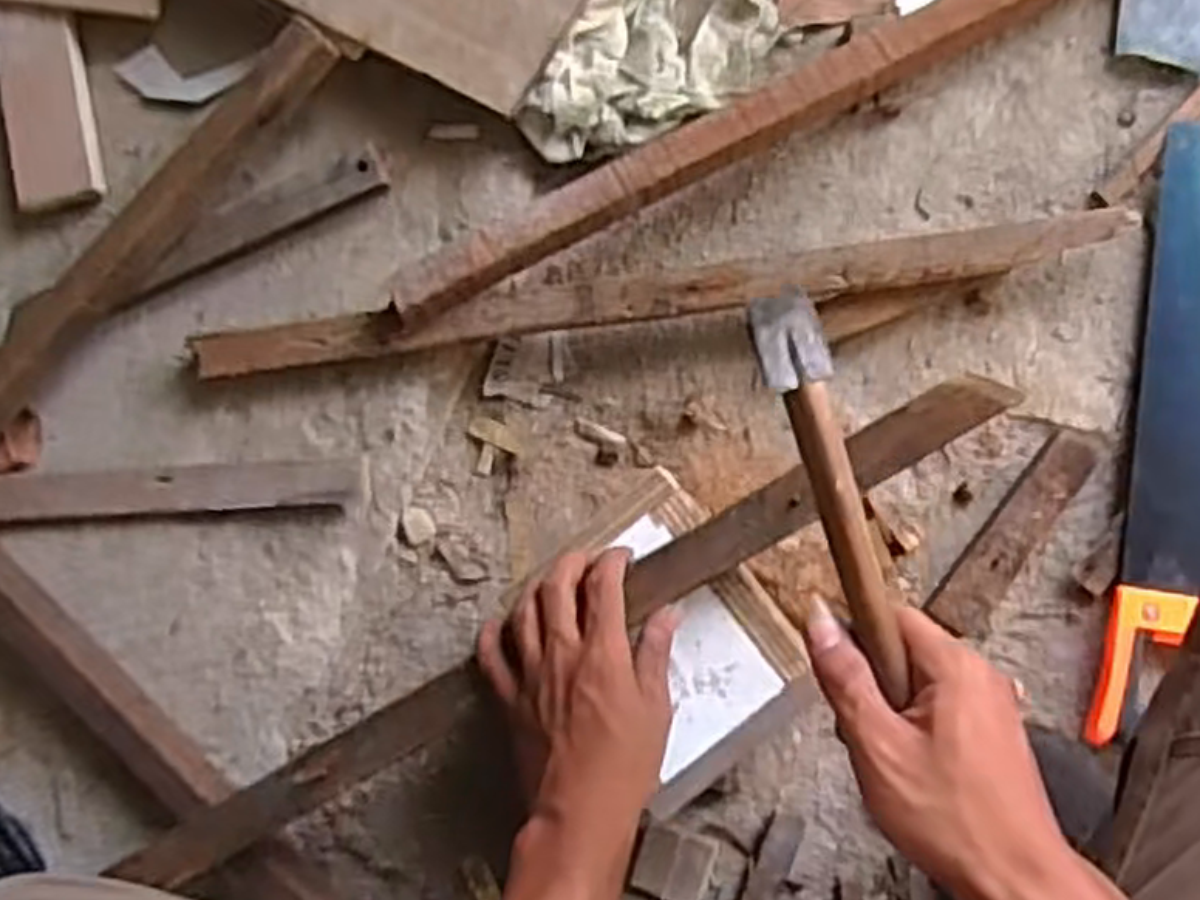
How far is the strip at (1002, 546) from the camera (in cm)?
73.0
